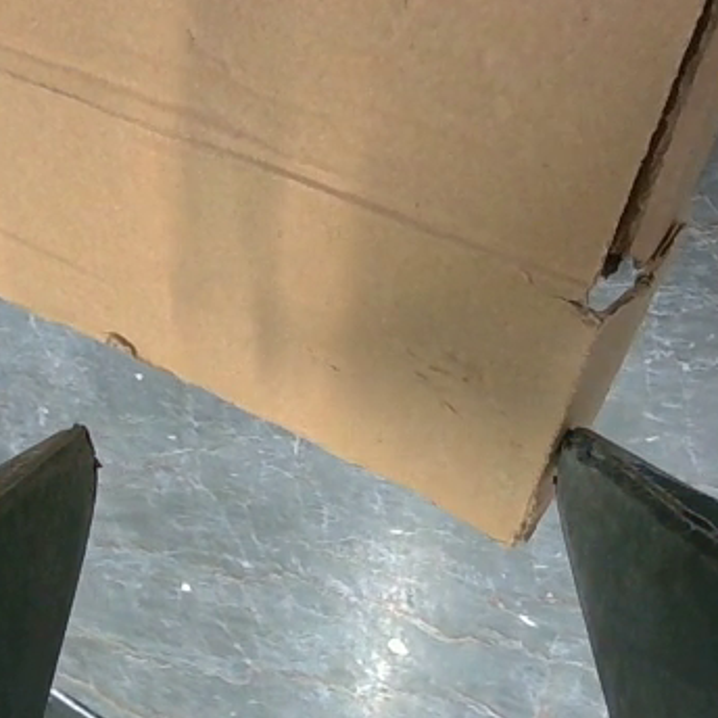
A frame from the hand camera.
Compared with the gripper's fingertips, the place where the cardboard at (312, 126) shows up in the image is higher.
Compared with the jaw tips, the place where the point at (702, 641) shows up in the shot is lower.
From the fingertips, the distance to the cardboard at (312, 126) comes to 6 centimeters.
